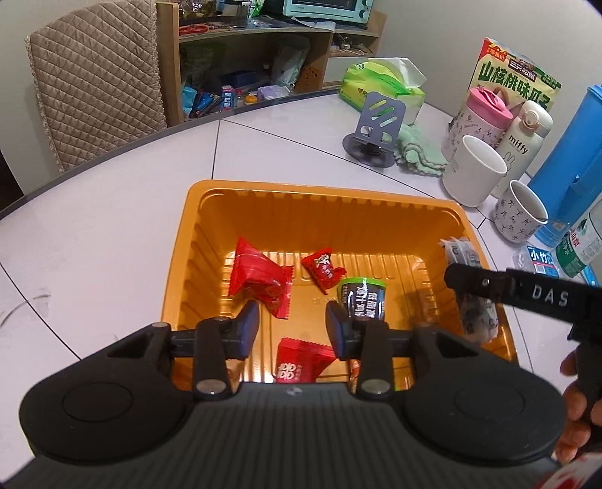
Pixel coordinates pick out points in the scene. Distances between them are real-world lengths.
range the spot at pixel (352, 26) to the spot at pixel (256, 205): 118.7 cm
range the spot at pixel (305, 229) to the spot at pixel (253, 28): 78.5 cm
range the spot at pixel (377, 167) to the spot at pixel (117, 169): 37.3 cm
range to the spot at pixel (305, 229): 26.5 cm
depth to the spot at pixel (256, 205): 24.3 cm
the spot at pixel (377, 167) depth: 39.5 cm
